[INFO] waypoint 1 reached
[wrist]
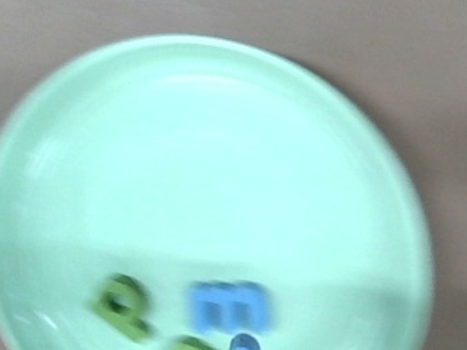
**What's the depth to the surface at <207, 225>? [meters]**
0.262

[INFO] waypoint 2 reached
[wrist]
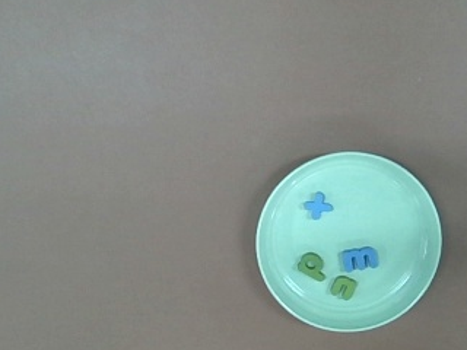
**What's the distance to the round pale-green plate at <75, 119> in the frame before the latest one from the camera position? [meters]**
0.262

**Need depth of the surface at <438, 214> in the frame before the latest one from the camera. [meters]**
0.240

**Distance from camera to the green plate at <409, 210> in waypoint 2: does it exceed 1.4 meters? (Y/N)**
N

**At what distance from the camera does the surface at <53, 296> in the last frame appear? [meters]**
0.661

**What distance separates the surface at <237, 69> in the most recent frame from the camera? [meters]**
0.612

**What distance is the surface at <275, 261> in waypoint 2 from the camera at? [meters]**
0.624

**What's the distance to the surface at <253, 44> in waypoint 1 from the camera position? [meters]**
0.247

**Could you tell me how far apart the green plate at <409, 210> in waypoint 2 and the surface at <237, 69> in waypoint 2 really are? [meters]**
0.242

